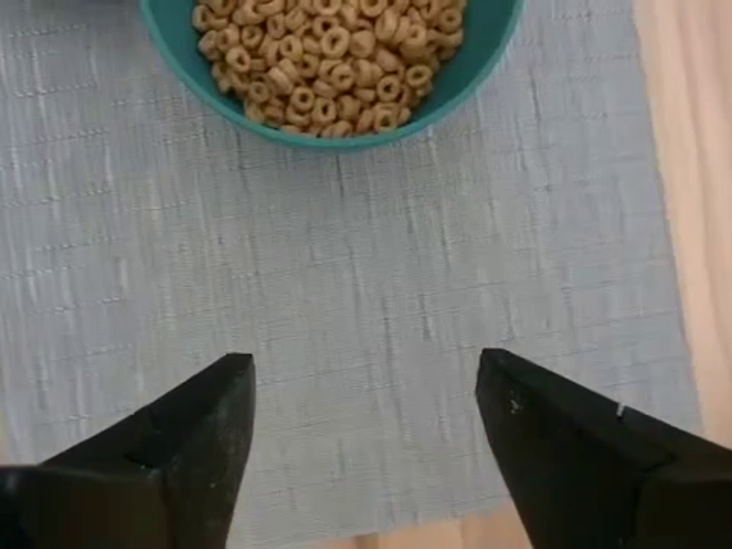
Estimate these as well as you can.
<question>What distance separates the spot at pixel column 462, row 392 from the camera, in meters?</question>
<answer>0.260 m from the camera.</answer>
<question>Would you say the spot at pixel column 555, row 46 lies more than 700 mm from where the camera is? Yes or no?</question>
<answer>no</answer>
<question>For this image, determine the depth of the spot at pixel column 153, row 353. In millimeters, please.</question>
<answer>Somewhere near 240 mm.</answer>
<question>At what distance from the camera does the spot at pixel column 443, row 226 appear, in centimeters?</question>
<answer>About 26.3 cm from the camera.</answer>
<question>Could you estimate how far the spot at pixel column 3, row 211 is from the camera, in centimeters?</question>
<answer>Its depth is about 23.4 cm.</answer>
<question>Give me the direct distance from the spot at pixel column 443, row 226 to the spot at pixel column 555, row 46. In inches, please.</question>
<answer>Just about 4.5 in.</answer>
